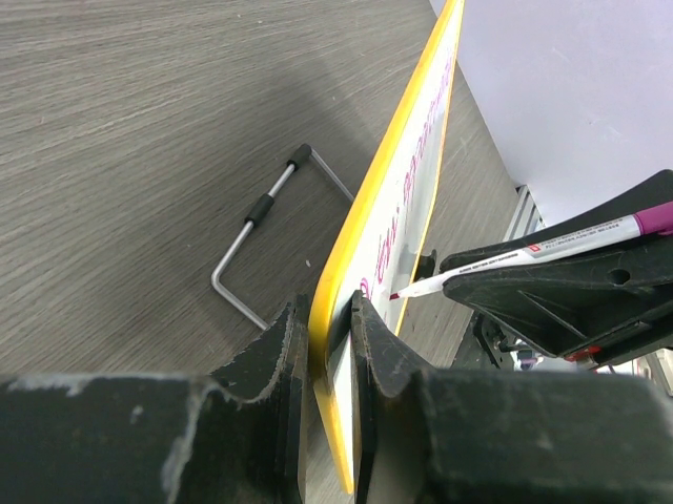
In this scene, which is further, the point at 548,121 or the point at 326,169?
the point at 548,121

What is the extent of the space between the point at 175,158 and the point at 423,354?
0.278 metres

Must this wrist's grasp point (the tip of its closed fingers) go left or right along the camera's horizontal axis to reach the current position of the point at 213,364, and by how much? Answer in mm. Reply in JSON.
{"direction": "left", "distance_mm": 68}

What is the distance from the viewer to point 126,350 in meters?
0.207

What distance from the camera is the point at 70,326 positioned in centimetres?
19.2

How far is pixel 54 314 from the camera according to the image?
0.188 metres

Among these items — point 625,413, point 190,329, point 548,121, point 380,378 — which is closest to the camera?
point 625,413

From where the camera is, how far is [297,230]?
31.2 cm

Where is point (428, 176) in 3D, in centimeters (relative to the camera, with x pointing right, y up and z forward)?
(6.8, 5.8, 30.9)

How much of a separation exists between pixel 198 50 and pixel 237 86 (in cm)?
3.4

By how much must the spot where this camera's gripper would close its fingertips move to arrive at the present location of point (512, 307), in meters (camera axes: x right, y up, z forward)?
(0.096, -0.010, 0.068)

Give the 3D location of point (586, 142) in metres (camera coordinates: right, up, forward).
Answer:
(0.400, 0.180, 0.657)

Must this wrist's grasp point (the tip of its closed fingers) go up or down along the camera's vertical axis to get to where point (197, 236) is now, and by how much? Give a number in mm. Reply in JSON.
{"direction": "up", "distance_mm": 29}

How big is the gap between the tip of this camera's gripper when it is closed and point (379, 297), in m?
0.056

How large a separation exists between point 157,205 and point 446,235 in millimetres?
343

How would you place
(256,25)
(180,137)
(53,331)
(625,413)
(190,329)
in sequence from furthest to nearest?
(256,25) → (180,137) → (190,329) → (53,331) → (625,413)

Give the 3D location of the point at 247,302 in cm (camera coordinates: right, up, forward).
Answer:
(-5.8, -3.1, 26.6)

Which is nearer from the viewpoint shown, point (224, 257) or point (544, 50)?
point (224, 257)

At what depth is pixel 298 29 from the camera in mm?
373

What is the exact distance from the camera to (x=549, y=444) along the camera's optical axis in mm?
31

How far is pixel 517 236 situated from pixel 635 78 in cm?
27.4

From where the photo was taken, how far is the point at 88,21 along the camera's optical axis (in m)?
0.232

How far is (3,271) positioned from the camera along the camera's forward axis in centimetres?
17.8

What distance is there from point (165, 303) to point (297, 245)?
110 mm

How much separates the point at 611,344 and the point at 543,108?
0.561 metres

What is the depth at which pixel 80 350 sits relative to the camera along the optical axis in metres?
0.192

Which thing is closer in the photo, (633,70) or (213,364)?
(213,364)
